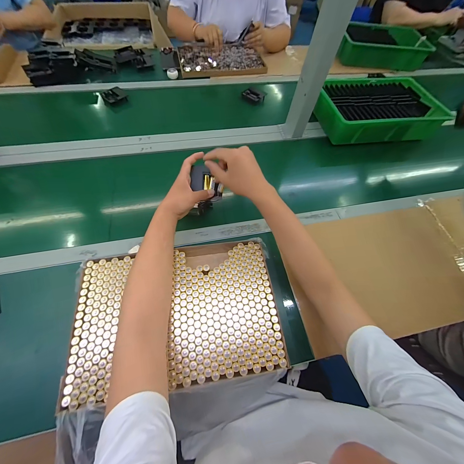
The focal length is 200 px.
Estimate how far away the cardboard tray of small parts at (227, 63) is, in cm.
92.5
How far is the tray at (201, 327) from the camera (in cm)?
40.7
